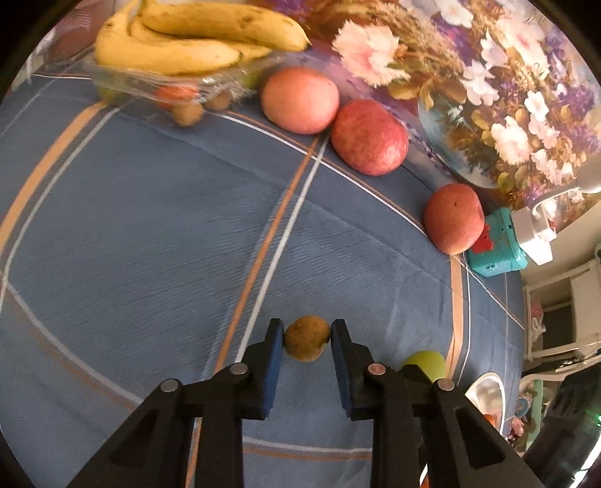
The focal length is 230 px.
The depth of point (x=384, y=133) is seventeen centimetres.
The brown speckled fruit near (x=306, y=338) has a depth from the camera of eleven centimetres.
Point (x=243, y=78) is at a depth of thirteen centimetres.
